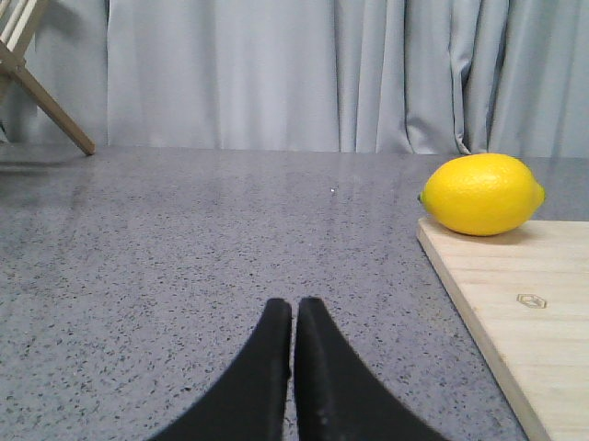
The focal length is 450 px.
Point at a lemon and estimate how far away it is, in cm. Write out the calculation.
Location: (483, 193)
Opposite edges: (441, 223), (524, 164)
Size in the image = √((524 − 441)² + (223 − 164)²) = 102 px
True size ≈ 7.7 cm
Distance = focal length × true size ÷ size in the image = 450 × 7.7 ÷ 102 = 34.0 cm
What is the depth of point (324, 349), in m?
0.087
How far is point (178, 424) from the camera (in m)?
0.064
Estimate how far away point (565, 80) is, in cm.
70.7
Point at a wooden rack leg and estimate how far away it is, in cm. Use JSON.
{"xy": [37, 87], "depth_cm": 54.3}
